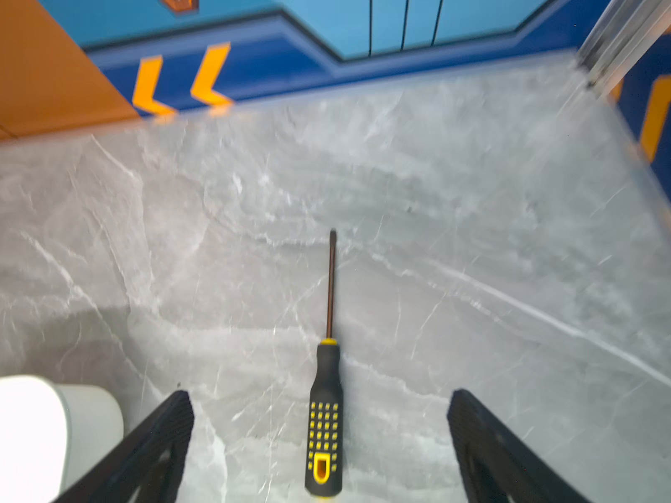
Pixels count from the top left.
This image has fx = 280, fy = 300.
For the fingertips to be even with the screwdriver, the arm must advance 0.06 metres.
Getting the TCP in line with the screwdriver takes 0.00 metres right and 0.11 metres down.
